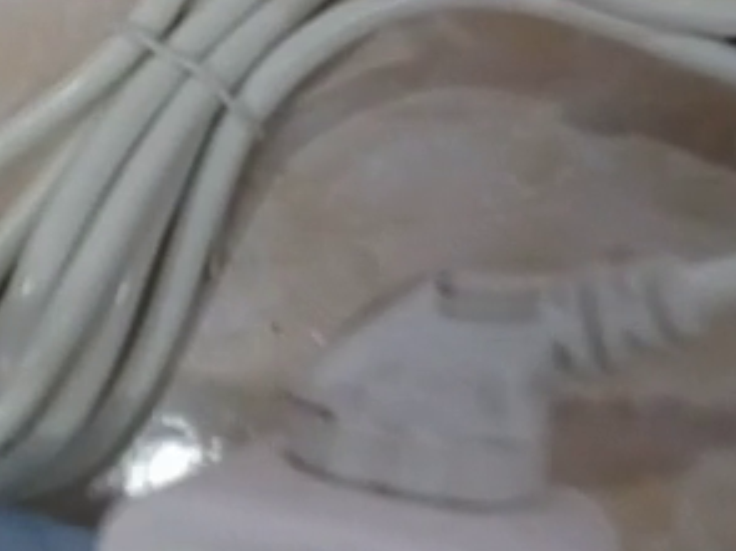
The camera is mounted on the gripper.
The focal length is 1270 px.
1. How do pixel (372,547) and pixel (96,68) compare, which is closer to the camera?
pixel (372,547)
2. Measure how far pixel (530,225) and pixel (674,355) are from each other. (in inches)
about 1.4 in
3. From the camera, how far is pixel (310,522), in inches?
about 5.5 in
